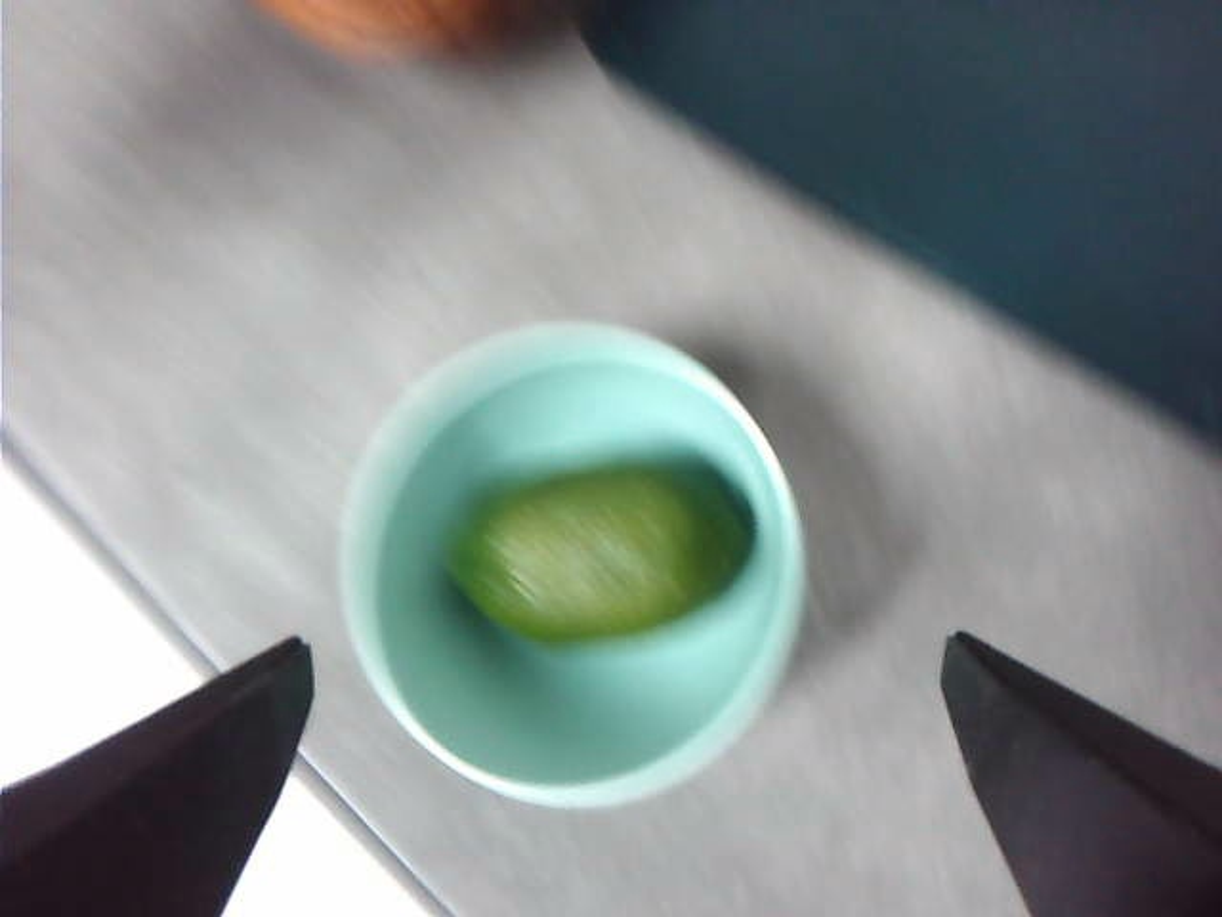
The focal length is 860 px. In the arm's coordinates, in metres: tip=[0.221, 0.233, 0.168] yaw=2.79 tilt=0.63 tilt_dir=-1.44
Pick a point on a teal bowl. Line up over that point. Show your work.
Teal bowl: at (655, 702)
Where the gripper would land: (749, 643)
Gap right in the picture ~ -0.032 m
Gap up in the picture ~ -0.018 m
Picture right, in the arm's axes = (cos(yaw), sin(yaw)) = (cos(2.79), sin(2.79)) = (-0.939, 0.344)
Picture up, in the arm's axes = (-sin(yaw), cos(yaw)) = (-0.344, -0.939)
Move = gap right * picture right + gap up * picture up = -0.032 * (-0.939, 0.344) + (-0.018) * (-0.344, -0.939) = (0.036, 0.006) m
Goal = tip + move = (0.221, 0.233) + (0.036, 0.006) = (0.257, 0.239) m
Length of the move = sqrt(0.036**2 + 0.006**2) = 0.036 m
Lined up already (within 0.02 m)? 0.036 >= 0.02, so no
